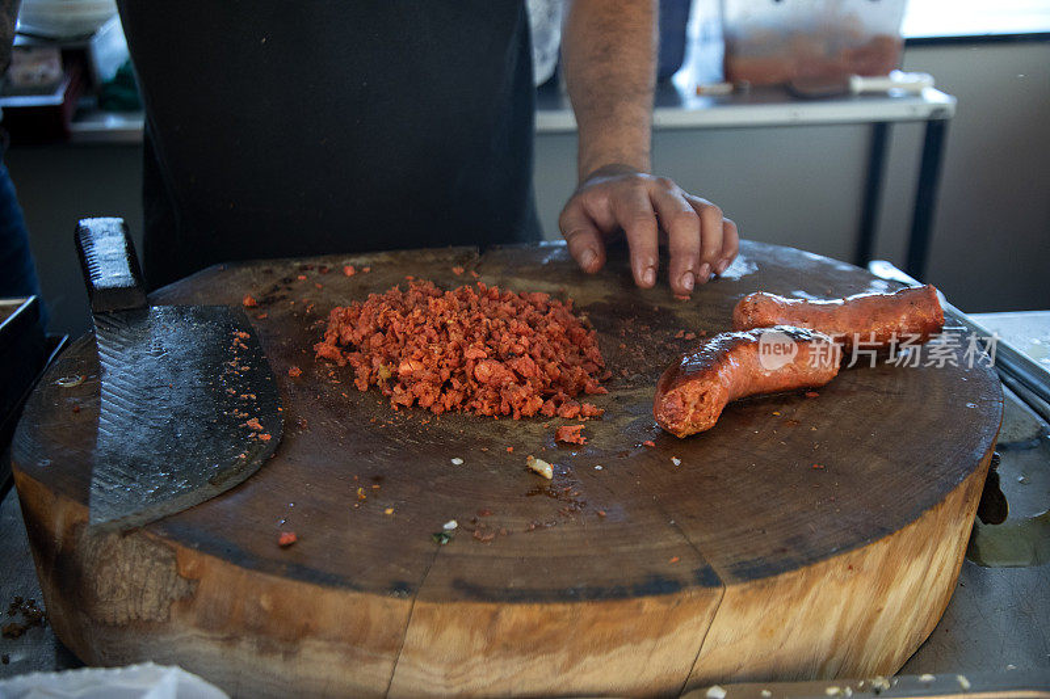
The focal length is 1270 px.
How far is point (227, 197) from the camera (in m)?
1.31
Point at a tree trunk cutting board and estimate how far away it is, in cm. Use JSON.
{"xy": [525, 542], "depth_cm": 79.0}
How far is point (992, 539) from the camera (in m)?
0.97
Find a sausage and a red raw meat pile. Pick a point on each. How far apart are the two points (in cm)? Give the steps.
Sausage: pixel (848, 316), depth ≈ 99.8 cm
Red raw meat pile: pixel (469, 352), depth ≈ 95.7 cm
Gap in the image plane ≈ 29.8 cm
Depth gap = 99.8 − 95.7 = 4.1 cm
Total distance = √(gap in the image plane² + depth gap²) = √(29.8² + 4.1²) = 30.1 cm
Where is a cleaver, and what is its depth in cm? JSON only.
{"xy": [168, 391], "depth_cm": 90.7}
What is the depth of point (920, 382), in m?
0.97
